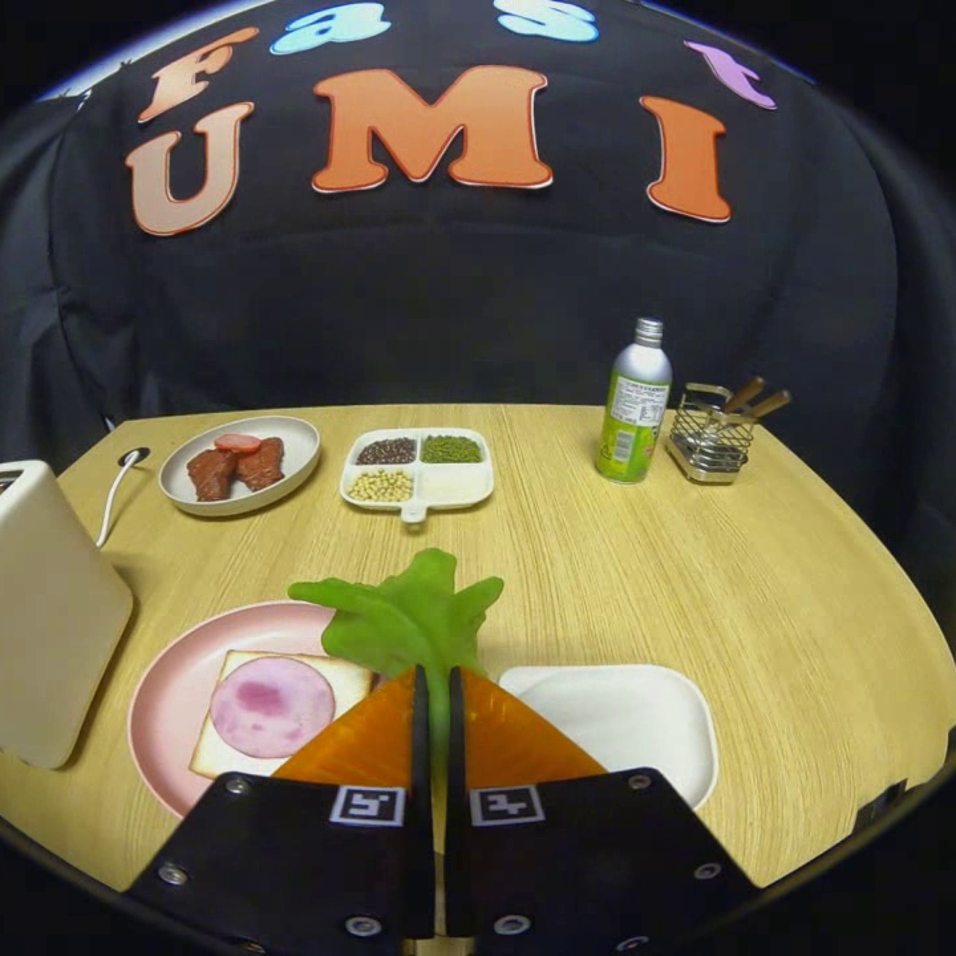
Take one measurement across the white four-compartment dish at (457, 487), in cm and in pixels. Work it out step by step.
Actual size ≈ 16.7 cm
Edges: (341, 476), (494, 476)
Apparent size = 494 - 341 = 153 px
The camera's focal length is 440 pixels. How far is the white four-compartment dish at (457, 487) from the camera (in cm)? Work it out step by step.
Depth = focal length * actual size / apparent size = 440 * 16.7 / 153 = 48.0 cm
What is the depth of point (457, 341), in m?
0.685
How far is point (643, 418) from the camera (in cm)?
41.7
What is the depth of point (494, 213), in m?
0.529
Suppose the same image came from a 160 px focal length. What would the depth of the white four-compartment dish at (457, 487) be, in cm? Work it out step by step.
Depth = focal length * actual size / apparent size = 160 * 16.7 / 153 = 17.5 cm
